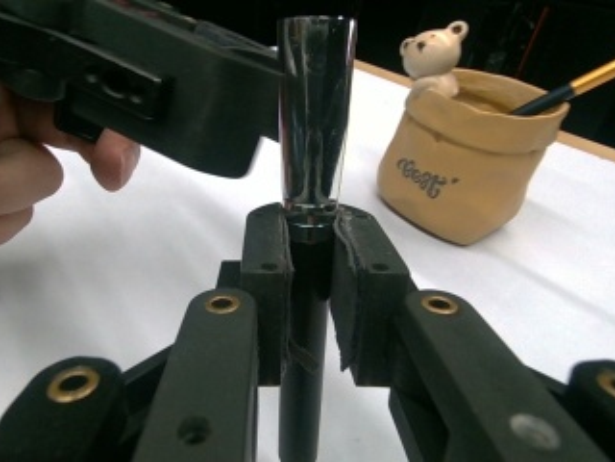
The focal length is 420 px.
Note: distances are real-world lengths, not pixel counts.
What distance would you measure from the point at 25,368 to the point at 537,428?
0.556ft

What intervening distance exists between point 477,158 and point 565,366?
10.1cm

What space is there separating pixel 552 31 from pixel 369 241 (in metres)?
1.88

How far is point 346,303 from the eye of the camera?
0.275 ft

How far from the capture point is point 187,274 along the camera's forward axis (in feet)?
0.66

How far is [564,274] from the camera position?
0.24m

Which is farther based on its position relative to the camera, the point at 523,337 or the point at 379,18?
the point at 379,18

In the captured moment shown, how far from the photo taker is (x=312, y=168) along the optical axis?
3.25 inches

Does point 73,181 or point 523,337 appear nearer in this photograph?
point 523,337

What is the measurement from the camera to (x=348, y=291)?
8.2 cm

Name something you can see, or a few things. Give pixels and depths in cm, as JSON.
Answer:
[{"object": "makeup brush", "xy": [314, 193], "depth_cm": 8.5}, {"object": "white desk", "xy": [598, 280], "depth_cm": 23.7}, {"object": "tan pouch", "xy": [464, 164], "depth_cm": 21.9}]

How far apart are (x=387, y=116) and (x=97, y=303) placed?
317 mm

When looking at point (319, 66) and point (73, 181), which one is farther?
point (73, 181)

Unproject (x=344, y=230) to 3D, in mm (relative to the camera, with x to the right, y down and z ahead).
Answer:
(8, 0, 88)

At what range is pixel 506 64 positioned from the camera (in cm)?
176.4

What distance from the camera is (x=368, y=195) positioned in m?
0.28

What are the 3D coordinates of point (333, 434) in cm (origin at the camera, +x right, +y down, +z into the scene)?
(0.9, 7.1, 14.7)

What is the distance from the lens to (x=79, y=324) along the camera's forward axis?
16.9 cm
